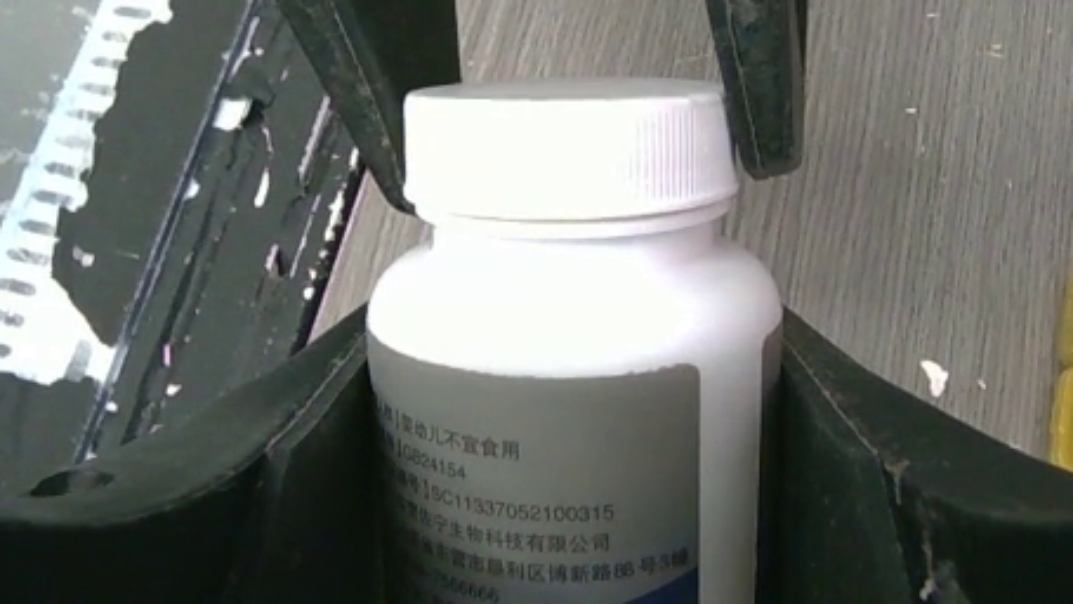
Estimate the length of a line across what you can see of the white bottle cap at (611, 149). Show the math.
Physical size ≈ 3.6 cm
Endpoints: (405, 155), (730, 146)
Size in the image = √((730 − 405)² + (155 − 146)²) = 325 px
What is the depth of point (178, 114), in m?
0.334
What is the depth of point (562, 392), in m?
0.090
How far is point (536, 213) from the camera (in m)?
0.094
